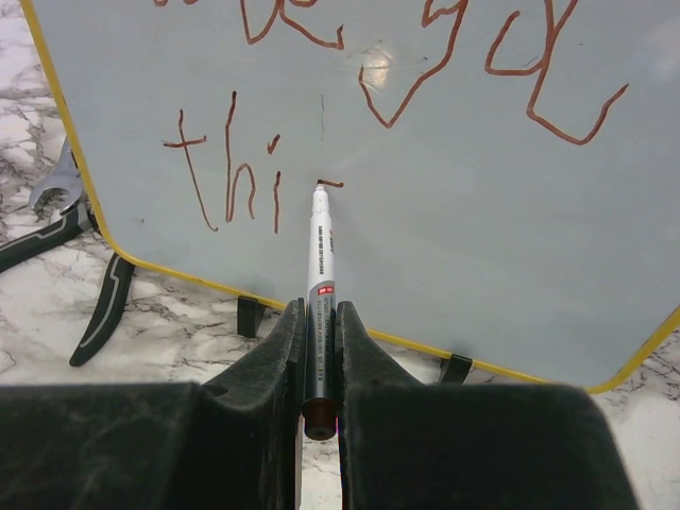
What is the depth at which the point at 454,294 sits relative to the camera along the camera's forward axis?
233mm

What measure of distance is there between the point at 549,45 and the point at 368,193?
0.097 m

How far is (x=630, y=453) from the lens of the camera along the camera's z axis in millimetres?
261

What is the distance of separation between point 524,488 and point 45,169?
0.449 m

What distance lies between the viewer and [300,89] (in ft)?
0.598

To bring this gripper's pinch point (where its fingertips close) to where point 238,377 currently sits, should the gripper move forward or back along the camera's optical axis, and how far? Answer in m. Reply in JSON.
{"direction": "back", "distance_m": 0.067}

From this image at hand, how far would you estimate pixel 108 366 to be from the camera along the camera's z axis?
0.281 metres

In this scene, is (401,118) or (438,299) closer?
(401,118)

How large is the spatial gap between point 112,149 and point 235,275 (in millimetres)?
104

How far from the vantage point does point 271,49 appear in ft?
0.571

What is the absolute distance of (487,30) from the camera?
14.7 centimetres

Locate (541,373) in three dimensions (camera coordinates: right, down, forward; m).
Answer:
(0.118, 0.069, 0.246)

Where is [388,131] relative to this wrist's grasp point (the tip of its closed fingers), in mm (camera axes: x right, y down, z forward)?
(26, -75, 34)

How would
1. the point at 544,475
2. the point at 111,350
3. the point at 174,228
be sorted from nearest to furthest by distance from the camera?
1. the point at 544,475
2. the point at 174,228
3. the point at 111,350

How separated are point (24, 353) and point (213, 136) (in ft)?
0.696

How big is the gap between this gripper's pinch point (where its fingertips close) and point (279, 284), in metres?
0.127

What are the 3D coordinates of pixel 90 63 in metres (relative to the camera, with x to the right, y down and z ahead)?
(-0.125, -0.096, 0.203)

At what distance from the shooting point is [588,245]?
0.625ft

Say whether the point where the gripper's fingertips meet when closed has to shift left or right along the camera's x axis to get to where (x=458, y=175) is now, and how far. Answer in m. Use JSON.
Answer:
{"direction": "right", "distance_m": 0.058}

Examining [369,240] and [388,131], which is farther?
[369,240]

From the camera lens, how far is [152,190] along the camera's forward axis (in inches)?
9.79

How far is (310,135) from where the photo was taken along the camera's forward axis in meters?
0.195

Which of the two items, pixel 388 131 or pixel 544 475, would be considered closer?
pixel 544 475

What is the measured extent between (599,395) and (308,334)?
9.94 inches

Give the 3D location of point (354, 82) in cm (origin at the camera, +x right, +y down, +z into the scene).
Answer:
(0.5, -7.3, 17.3)

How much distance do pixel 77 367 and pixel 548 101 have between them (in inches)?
12.39

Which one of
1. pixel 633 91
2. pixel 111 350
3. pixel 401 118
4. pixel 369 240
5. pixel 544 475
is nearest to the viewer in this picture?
pixel 544 475
